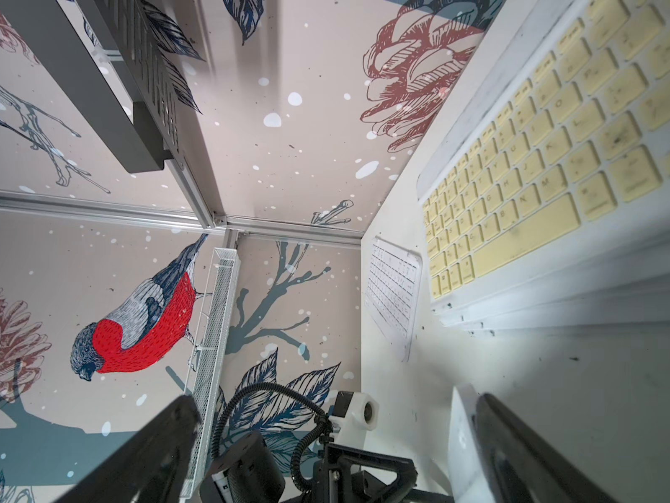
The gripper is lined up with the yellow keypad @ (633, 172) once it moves 126mm to the right and 61mm up.
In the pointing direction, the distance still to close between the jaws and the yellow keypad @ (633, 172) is 59mm.
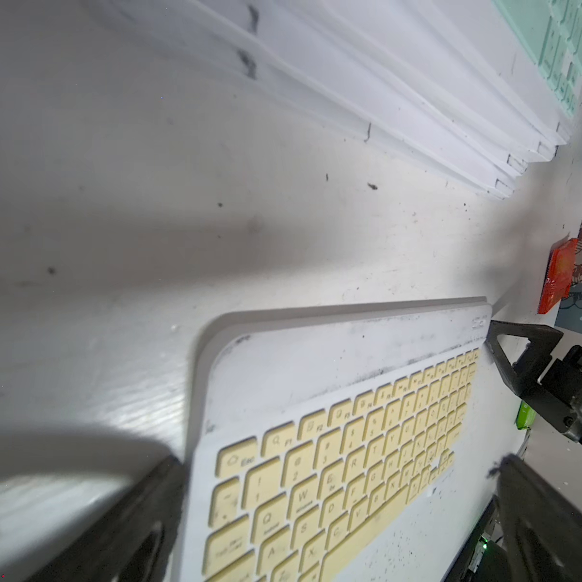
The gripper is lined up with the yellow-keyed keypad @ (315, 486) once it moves 10mm to the left and 48mm down.
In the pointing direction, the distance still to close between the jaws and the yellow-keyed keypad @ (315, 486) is 26mm.
